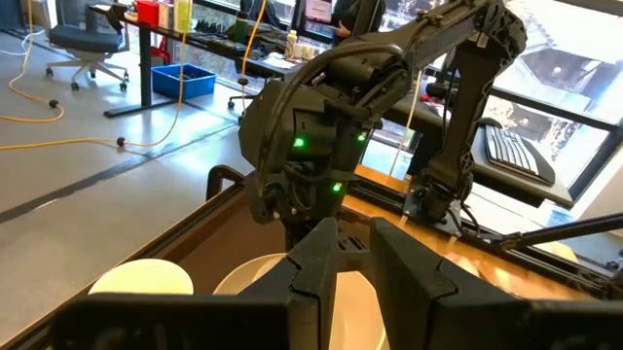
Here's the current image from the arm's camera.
am i right that point column 39, row 72 is further from camera than point column 146, row 194
Return JSON.
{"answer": true}
Does point column 262, row 38 lie farther from the camera than point column 385, row 141? Return JSON.
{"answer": false}
camera to point column 2, row 267 distance pls
Use metres. Return JSON.
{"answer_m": 1.22}
What's the distance between point column 262, row 38 and point column 39, row 72 in metres? Return JSON.
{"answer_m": 2.18}
